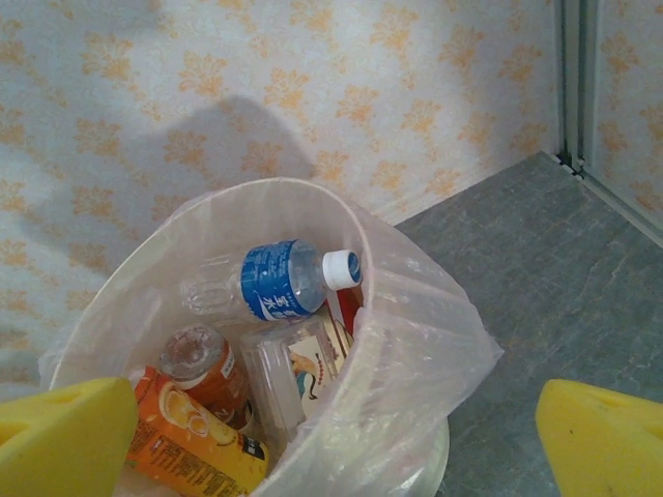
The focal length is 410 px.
Comparing how far the blue-labelled bottle seen at (275, 281) and the bin seen at (414, 352) are from the camera, the farther is the blue-labelled bottle.
Measured point to point, the blue-labelled bottle seen at (275, 281) and the bin seen at (414, 352) are 13.2 cm apart.
Measured from the camera, the closer of pixel (467, 77) and pixel (217, 23) is pixel (217, 23).
